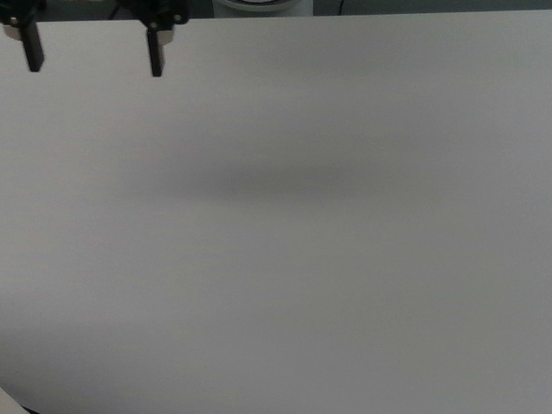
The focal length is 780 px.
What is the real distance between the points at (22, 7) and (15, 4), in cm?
0.5
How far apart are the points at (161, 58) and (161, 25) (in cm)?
2.7
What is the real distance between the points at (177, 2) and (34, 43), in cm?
12.1
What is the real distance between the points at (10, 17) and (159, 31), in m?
0.106
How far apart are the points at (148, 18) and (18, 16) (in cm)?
9.4
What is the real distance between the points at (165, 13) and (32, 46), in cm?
10.7
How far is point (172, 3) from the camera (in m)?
0.558
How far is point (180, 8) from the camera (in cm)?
56.0
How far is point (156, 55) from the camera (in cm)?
58.9
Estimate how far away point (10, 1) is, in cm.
57.0
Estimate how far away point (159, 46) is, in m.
0.588
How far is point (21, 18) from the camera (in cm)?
56.6
